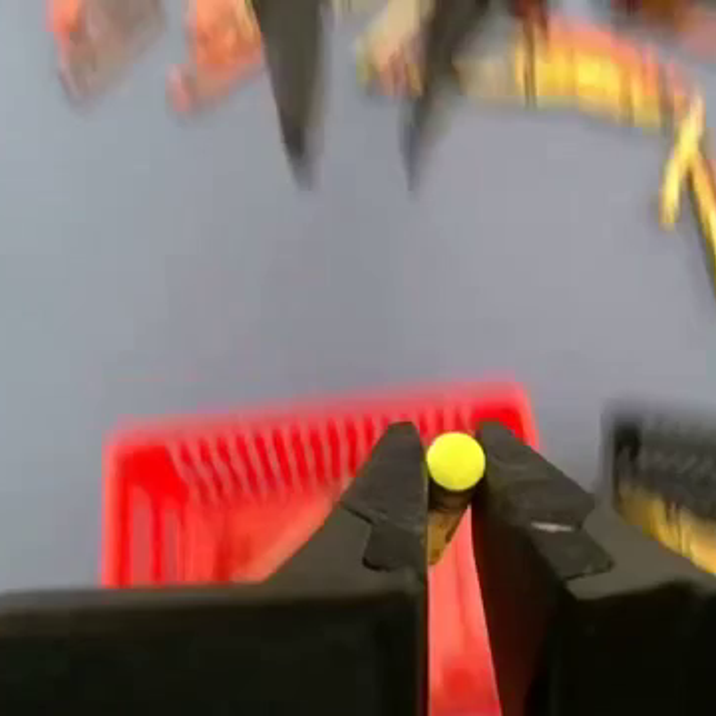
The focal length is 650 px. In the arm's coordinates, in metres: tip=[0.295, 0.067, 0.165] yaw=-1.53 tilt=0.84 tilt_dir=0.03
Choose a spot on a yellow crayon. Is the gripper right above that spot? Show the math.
Yellow crayon: pixel (452, 462)
Spot straight below the gripper: (406, 596)
Offset right in the picture ≈ -0.001 m
Offset up in the picture ≈ -0.006 m, ignoring height (the point only appears above the landing spot because of the viewpoint)
Picture right, in the arm's axes = (cos(yaw), sin(yaw)) = (cos(-1.53), sin(-1.53)) = (0.041, -0.999)
Picture up, in the arm's axes = (-sin(yaw), cos(yaw)) = (0.999, 0.041)
Move = offset right * picture right + offset up * picture up = -0.001 * (0.041, -0.999) + (-0.006) * (0.999, 0.041) = (-0.006, 0.001) m
Goal = tip + move = (0.295, 0.067) + (-0.006, 0.001) = (0.289, 0.068) m
Length of the move = sqrt((-0.006)^2 + 0.001^2) = 0.006 m
Lined up (within 0.02 m)? 0.006 < 0.02, so yes
